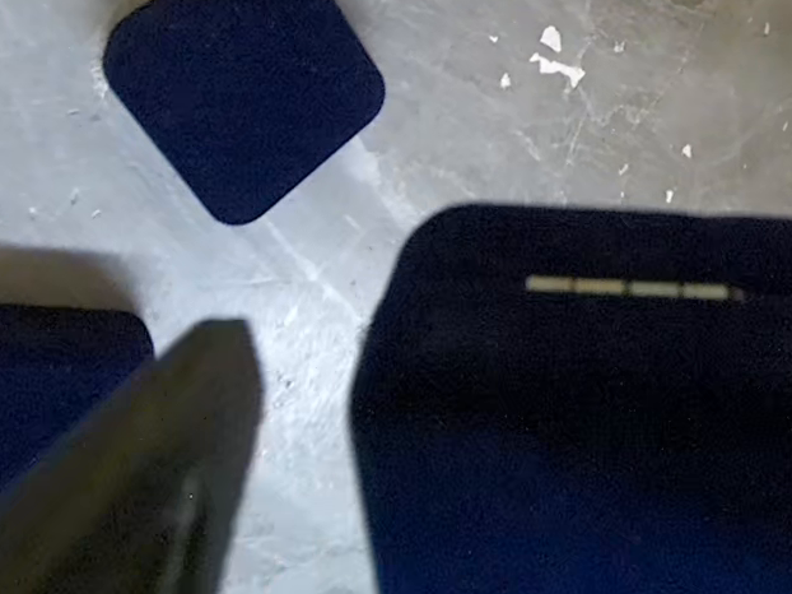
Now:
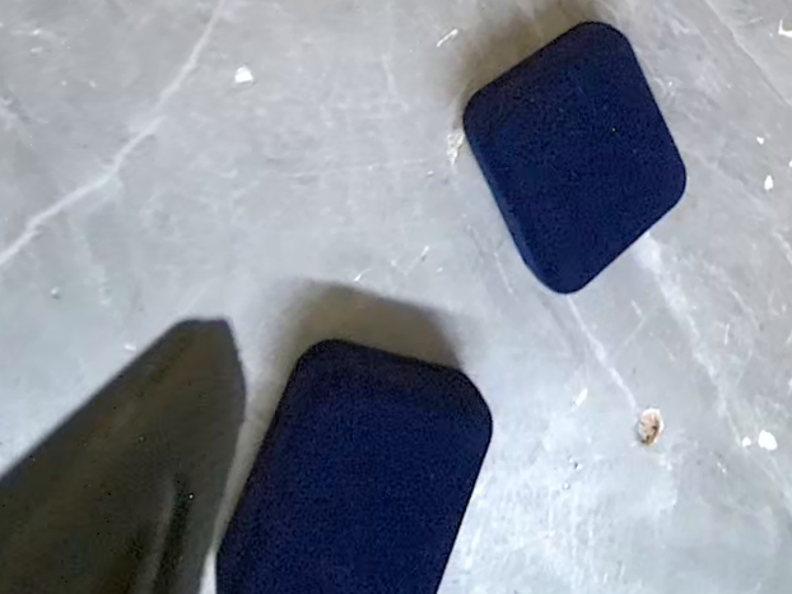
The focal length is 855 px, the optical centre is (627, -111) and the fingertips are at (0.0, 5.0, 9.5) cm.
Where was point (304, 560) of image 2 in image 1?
out of view
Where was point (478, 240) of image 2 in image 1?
[144, 175]
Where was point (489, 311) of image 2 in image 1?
[166, 247]
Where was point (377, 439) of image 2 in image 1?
[12, 399]
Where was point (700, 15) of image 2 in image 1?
out of view
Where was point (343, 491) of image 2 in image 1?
out of view
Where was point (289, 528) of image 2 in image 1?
out of view
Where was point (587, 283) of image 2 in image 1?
[268, 210]
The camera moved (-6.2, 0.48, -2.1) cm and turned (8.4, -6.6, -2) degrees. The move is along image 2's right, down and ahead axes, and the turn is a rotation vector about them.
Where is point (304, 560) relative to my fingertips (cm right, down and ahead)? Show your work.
Match in image 1: out of view, so can't triangulate
Estimated depth: about 20.2 cm
Right of the camera: about -7.7 cm
Down from the camera: about 14.9 cm
From the fingertips = (right, down, depth) - fingertips = (-7.7, 14.9, 20.2) - (0.0, 5.0, 9.5) = (-7.7, 9.9, 10.7) cm
If I closed now, would that point be between the fingertips? no
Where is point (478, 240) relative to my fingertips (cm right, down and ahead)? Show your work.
Match in image 1: (144, 175)
Lens distortion: small
Corrected for the turn = (144, 175) rotated by (-8.4, 6.6, 2) degrees = (231, 285)
Shift in x = 231 - 478 = -247 px
Pixels from centre = 231 - 627 = -396 px
Depth = (focal length * move right - pixels from centre * move ahead) / shift = (855 * (-6.2) - (-396) * (-2.1)) / (-247) = (-5301 - 831.6) / (-247) = -6132.6 / (-247) = 24.8 cm
Right of the camera: about -4.4 cm
Down from the camera: about 9.5 cm
From the fingertips = (right, down, depth) - fingertips = (-4.4, 9.5, 24.8) - (0.0, 5.0, 9.5) = (-4.4, 4.5, 15.3) cm
If I closed now, would that point be between the fingertips? no
